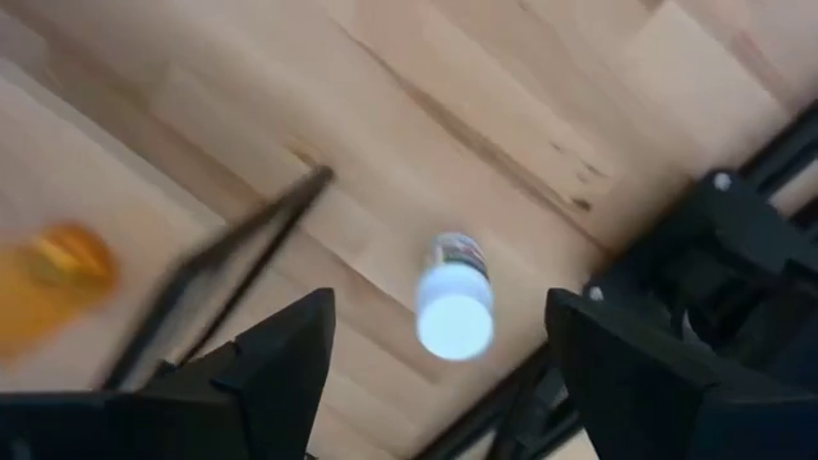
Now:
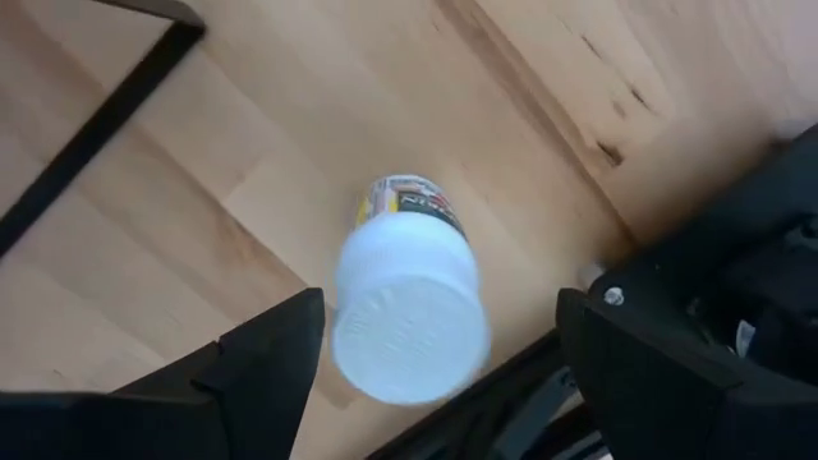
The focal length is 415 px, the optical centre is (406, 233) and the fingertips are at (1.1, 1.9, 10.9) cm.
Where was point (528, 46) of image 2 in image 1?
[516, 153]
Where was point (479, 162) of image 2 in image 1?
[497, 219]
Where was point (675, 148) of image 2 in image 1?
[624, 194]
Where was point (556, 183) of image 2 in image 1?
[549, 225]
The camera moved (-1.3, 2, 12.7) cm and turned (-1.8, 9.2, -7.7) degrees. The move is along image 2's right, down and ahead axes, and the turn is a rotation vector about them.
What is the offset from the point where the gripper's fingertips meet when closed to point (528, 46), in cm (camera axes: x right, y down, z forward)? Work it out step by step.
Same point in image 1: (516, 153)
Lens distortion: small
With the camera's turn undone = (516, 153) rotated by (1.8, -9.2, 7.7) degrees = (458, 153)
Shift in y = 153 - 46 = 107 px
Pixels from centre = 153 - 233 = -80 px
Depth = (focal length * move down - pixels from centre * move ahead) / shift = (415 * 2 - (-80) * 12.7) / 107 = (830 - (-1016)) / 107 = 1846 / 107 = 17.3 cm
Right of the camera = (x - centre x) * depth / focal length = (528 - 406) * 17.3 / 415 = 5.1 cm
Down from the camera = (y - centre y) * depth / focal length = (46 - 233) * 17.3 / 415 = -7.8 cm
Offset = (right, down, depth) - fingertips = (5.1, -7.8, 17.3) - (1.1, 1.9, 10.9) = (4.0, -9.7, 6.4) cm
Between the fingers? no
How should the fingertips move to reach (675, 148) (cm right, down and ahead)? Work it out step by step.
Same point in image 1: (624, 194)
Lens distortion: small
With the camera's turn undone = (624, 194) rotated by (1.8, -9.2, 7.7) degrees = (549, 207)
Shift in x = 549 - 675 = -126 px
Pixels from centre = 549 - 406 = 143 px
Depth = (focal length * move right - pixels from centre * move ahead) / shift = (415 * (-1.3) - 143 * 12.7) / (-126) = (-539.5 - 1816.1) / (-126) = -2355.6 / (-126) = 18.7 cm
Right of the camera ≈ 12.3 cm
Down from the camera ≈ -3.8 cm
Offset = (right, down, depth) - fingertips = (12.3, -3.8, 18.7) - (1.1, 1.9, 10.9) = (11.2, -5.7, 7.8) cm
Between the fingers? no
